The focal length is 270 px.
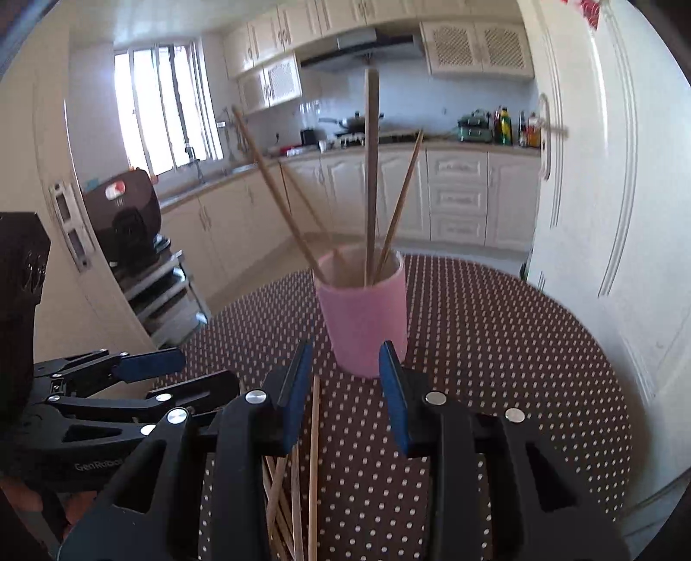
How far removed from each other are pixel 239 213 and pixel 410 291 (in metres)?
1.704

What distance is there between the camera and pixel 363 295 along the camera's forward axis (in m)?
0.202

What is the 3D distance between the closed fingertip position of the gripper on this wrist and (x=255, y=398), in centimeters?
6.1

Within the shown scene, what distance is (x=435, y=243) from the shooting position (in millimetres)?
1853

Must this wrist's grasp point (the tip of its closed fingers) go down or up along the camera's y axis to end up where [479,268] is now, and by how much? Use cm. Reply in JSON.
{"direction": "up", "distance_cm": 6.0}

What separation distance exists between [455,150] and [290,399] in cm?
174.2

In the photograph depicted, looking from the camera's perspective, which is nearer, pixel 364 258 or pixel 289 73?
pixel 364 258

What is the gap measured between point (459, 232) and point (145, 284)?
181.0 cm

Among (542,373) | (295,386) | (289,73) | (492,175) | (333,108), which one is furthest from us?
(333,108)

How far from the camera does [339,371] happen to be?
0.881ft

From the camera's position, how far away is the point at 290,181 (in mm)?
2091

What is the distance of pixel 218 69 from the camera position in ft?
5.734

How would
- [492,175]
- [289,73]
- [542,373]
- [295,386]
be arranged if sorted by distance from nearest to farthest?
[295,386]
[542,373]
[492,175]
[289,73]

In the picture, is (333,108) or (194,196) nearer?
(194,196)

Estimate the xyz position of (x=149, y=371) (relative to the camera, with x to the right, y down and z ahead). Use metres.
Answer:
(-0.135, 0.061, 0.142)

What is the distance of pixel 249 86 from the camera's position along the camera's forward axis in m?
1.969

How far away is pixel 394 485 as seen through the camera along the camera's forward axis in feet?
0.519

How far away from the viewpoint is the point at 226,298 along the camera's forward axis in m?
1.703

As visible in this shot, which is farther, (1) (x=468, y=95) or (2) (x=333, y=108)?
(2) (x=333, y=108)

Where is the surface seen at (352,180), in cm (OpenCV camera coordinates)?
(6.0, -75.4, 186.3)

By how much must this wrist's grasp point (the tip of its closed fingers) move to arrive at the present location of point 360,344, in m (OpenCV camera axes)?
(0.013, 0.018, 0.104)

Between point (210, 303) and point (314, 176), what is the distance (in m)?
1.224

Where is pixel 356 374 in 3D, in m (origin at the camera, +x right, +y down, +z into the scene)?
(0.013, 0.092, 0.259)

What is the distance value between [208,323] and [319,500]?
1.022 ft

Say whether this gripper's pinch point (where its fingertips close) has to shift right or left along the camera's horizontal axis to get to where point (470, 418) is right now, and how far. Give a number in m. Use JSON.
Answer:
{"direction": "right", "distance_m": 0.037}

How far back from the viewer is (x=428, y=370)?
250mm

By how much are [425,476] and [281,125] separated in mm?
2928
